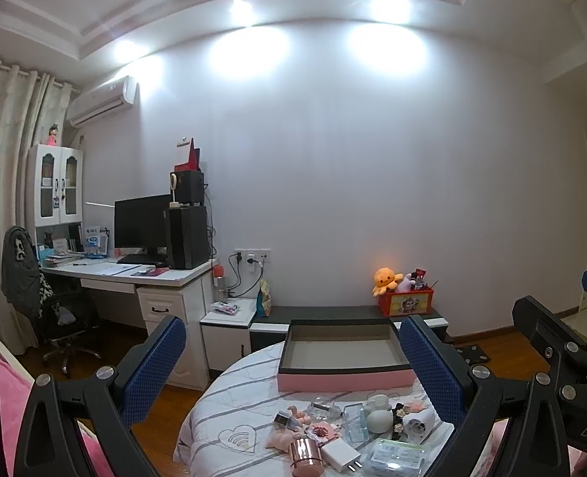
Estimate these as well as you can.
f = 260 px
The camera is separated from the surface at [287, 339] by 0.57 metres.
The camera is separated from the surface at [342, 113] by 1.51 metres.
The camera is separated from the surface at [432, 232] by 1.53 metres.
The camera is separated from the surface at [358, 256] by 1.59 metres.
